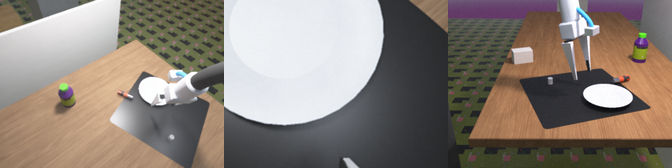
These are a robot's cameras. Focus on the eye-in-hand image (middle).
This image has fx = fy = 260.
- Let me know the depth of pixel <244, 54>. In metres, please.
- 0.185 metres
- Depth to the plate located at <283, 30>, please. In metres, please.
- 0.193 metres
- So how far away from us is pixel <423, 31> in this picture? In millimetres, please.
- 223 millimetres
